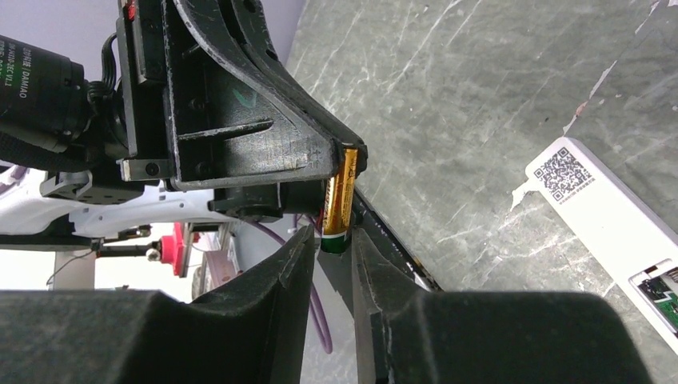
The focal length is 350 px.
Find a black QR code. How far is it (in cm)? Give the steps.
Location: (564, 175)
Edges: (548, 159), (576, 191)
Apparent size = sqrt((576 - 548)^2 + (191 - 159)^2) = 43 px
Physical size: about 2.7 cm
Depth = focal length * physical size / apparent size = 350 * 2.7 / 43 = 22.0 cm
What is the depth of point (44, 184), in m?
0.279
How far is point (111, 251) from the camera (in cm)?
127.4
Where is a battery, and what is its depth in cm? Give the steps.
Location: (342, 183)
Edges: (325, 199), (352, 202)
Apparent size = sqrt((352 - 325)^2 + (202 - 199)^2) = 27 px
Physical size: about 1.0 cm
Depth = focal length * physical size / apparent size = 350 * 1.0 / 27 = 13.0 cm
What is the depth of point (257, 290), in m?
0.080
